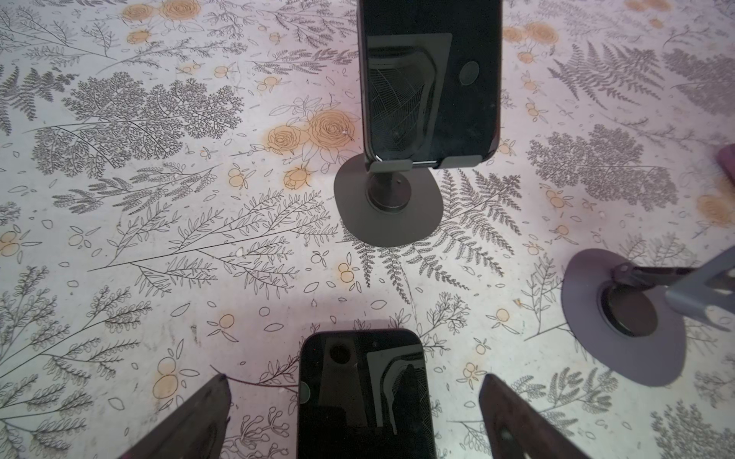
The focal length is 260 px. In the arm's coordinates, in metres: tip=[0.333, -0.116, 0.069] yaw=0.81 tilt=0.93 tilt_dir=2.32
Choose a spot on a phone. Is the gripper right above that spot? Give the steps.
Phone: at (363, 386)
Going straight down, the gripper lands at: (352, 379)
Gap right in the picture ≈ 0.007 m
Gap up in the picture ≈ -0.003 m
Picture right, in the arm's axes = (cos(yaw), sin(yaw)) = (cos(0.81), sin(0.81)) = (0.689, 0.724)
Picture up, in the arm's axes = (-sin(yaw), cos(yaw)) = (-0.724, 0.689)
Move = gap right · picture right + gap up · picture up = 0.007 · (0.689, 0.724) + (-0.003) · (-0.724, 0.689) = (0.007, 0.003) m
Goal = tip + move = (0.333, -0.116) + (0.007, 0.003) = (0.340, -0.113) m
Length of the move = √(0.007² + 0.003²) = 0.008 m
Lined up (within 0.02 m)? 0.008 < 0.02, so yes
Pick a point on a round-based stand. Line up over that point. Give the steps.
Round-based stand: at (624, 322)
Going straight down, the gripper lands at: (352, 379)
Gap right in the picture ≈ 0.171 m
Gap up in the picture ≈ 0.029 m
Picture right, in the arm's axes = (cos(yaw), sin(yaw)) = (cos(0.81), sin(0.81)) = (0.689, 0.724)
Picture up, in the arm's axes = (-sin(yaw), cos(yaw)) = (-0.724, 0.689)
Move = gap right · picture right + gap up · picture up = 0.171 · (0.689, 0.724) + 0.029 · (-0.724, 0.689) = (0.097, 0.144) m
Goal = tip + move = (0.333, -0.116) + (0.097, 0.144) = (0.430, 0.028) m
Length of the move = √(0.097² + 0.144²) = 0.174 m
Lined up to begin with (within 0.02 m)? 0.174 ≥ 0.02, so no
